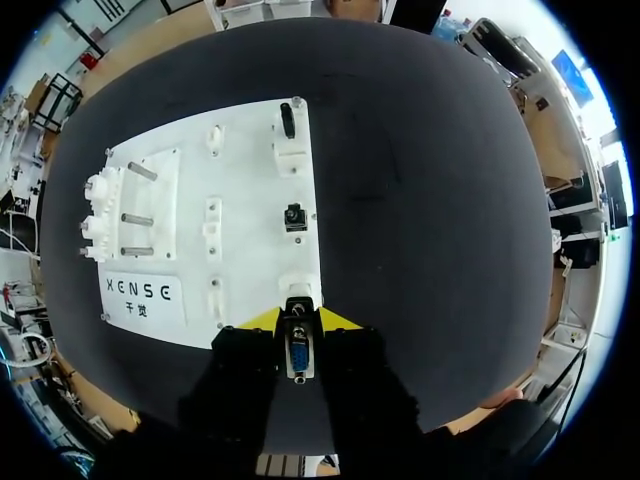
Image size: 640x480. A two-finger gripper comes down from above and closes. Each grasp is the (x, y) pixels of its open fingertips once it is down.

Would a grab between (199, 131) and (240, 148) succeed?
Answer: Yes

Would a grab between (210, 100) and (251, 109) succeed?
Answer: No

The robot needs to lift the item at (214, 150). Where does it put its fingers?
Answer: [[202, 140], [232, 138]]

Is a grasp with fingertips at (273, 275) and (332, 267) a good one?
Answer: No

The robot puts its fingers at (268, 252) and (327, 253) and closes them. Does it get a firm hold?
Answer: No

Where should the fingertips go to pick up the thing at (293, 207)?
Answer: [[273, 224], [319, 216]]

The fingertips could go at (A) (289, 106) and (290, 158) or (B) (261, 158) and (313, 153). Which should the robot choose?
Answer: A

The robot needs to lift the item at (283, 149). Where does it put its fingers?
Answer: [[264, 137], [315, 133]]

